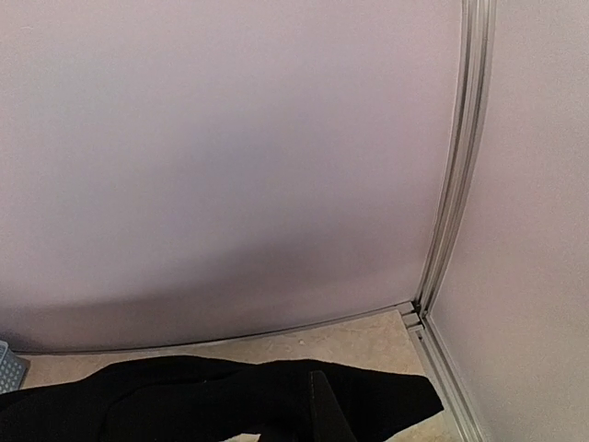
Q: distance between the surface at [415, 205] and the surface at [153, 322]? 487 mm
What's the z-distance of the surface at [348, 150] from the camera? 368 mm
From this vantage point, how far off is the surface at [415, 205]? 439 mm
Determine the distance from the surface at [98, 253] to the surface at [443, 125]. 514 mm
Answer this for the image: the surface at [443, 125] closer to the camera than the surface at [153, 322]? yep
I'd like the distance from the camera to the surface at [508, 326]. 343 mm
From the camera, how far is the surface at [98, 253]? 399 mm
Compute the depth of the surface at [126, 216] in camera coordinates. 372 mm
